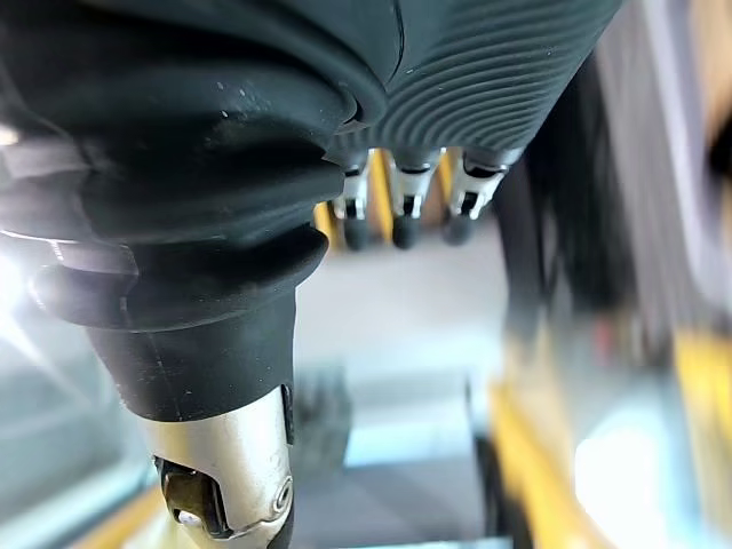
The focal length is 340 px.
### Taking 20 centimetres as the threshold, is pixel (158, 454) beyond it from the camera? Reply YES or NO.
NO.

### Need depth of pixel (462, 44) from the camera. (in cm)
It's 6 centimetres away.

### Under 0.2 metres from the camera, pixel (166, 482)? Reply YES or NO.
YES.

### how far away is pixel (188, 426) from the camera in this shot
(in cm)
Close to 8 centimetres.

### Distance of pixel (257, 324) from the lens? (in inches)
I'd estimate 3 inches.

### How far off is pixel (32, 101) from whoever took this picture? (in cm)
The camera is 4 centimetres from pixel (32, 101).

